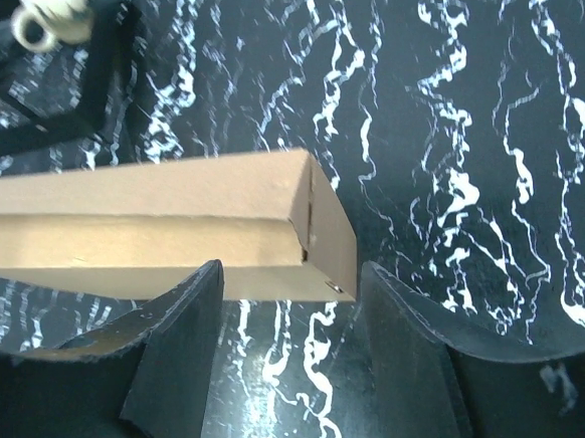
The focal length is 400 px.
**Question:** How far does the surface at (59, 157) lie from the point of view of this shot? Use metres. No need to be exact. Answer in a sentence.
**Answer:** The surface at (59, 157) is at a depth of 0.53 m.

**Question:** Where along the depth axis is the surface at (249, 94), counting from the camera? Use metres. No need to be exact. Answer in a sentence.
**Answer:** The surface at (249, 94) sits 0.47 m from the camera.

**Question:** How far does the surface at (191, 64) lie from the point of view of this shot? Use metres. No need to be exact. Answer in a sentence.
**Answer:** The depth of the surface at (191, 64) is 0.52 m.

